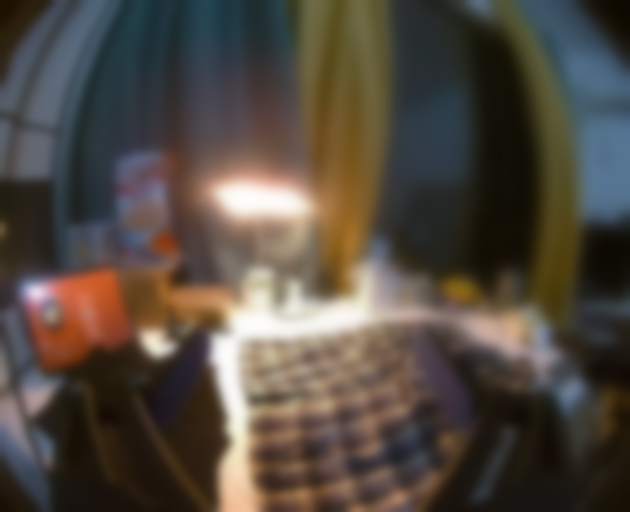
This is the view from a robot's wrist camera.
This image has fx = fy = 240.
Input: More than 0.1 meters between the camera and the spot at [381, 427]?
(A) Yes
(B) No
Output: A
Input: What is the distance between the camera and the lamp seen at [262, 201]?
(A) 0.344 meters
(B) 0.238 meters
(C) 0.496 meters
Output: C
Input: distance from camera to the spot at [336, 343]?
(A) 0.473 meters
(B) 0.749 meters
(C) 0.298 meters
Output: A
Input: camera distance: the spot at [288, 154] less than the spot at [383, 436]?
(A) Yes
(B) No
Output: B
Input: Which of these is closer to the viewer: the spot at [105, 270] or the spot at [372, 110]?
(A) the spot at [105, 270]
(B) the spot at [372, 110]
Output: A
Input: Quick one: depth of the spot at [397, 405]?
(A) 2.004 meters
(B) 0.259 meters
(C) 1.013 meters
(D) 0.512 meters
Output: B
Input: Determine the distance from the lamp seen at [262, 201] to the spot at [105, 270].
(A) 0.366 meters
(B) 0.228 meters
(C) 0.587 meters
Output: A
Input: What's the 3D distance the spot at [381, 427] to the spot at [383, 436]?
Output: 0.012 meters
